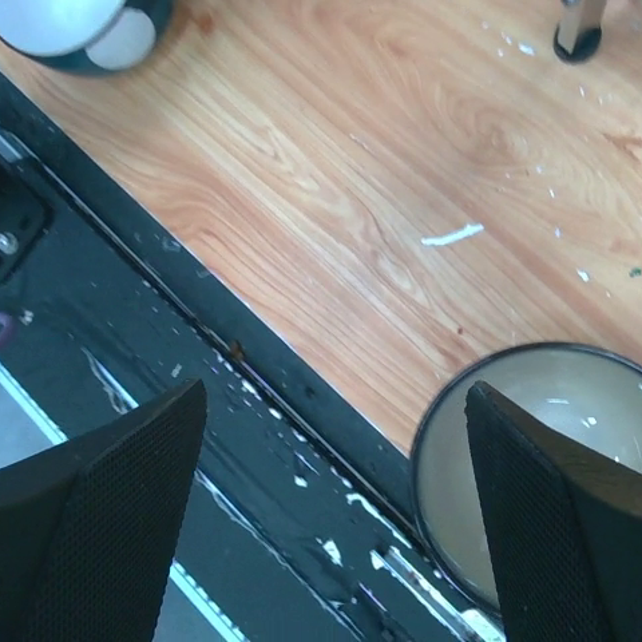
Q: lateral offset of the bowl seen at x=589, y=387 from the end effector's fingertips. 10.6 cm right
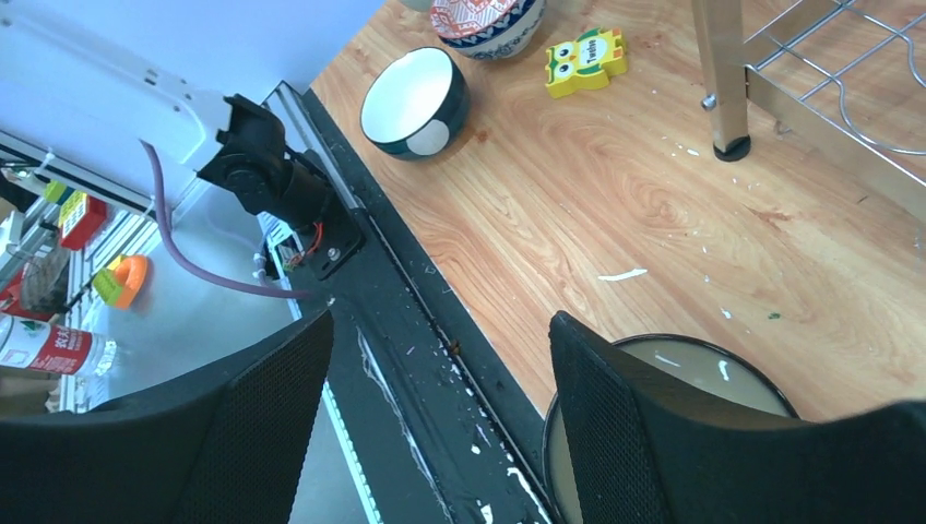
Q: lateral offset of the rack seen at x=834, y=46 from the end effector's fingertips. 26.5 cm right
